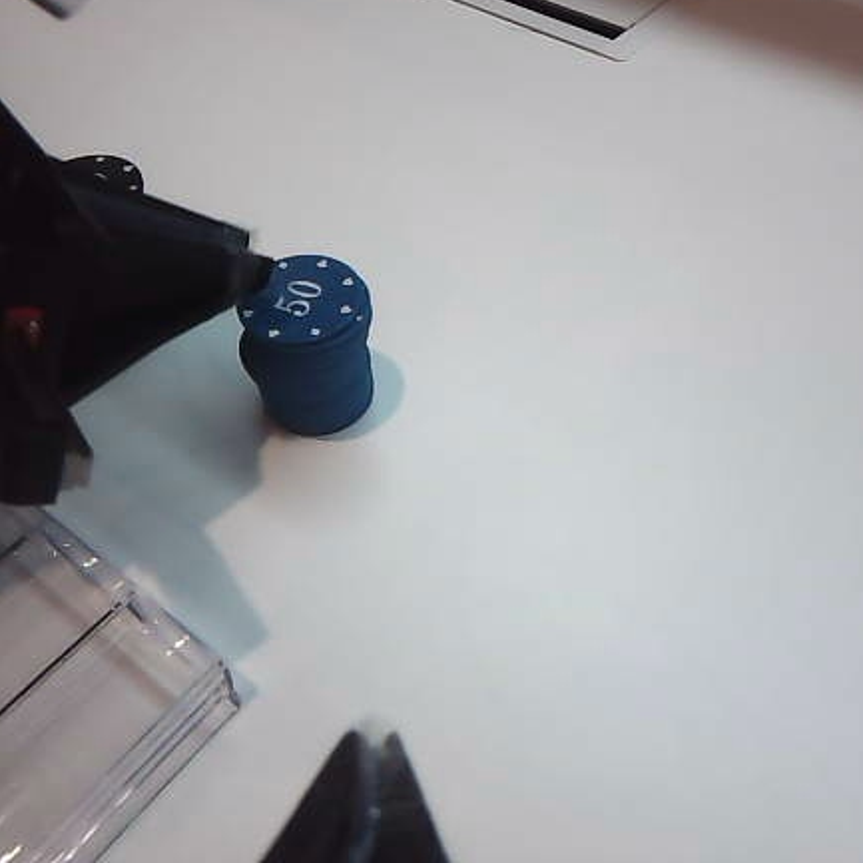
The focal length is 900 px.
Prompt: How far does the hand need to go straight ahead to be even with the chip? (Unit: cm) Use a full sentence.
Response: The gripper's remaining advance to be level with the chip is 18.8 centimeters.

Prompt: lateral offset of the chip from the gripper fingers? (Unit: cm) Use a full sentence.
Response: Taken left-right from the claw, the chip is located 4.2 centimeters to the left.

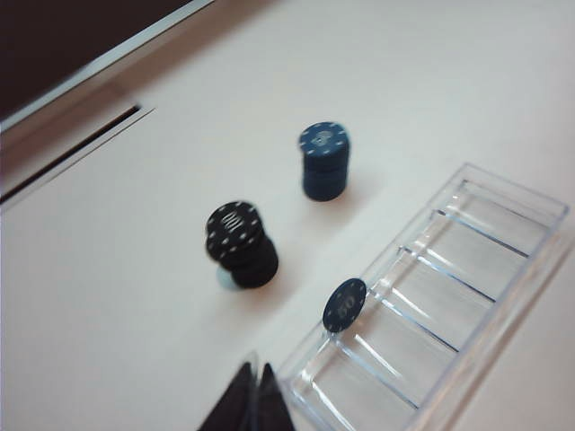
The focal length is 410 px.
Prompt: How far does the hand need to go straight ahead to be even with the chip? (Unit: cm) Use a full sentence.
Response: The gripper's remaining advance to be level with the chip is 13.3 centimeters.

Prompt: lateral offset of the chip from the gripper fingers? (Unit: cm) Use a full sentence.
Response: Taken left-right from the claw, the chip is located 4.0 centimeters to the right.

